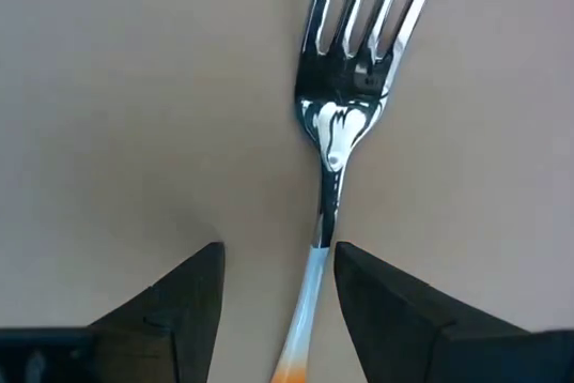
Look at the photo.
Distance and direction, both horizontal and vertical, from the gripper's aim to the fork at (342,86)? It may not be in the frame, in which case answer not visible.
It needs 1.5 centimetres to the right and 5.2 centimetres up.
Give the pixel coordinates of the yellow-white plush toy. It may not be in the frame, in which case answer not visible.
not visible
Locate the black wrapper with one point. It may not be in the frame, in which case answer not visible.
not visible
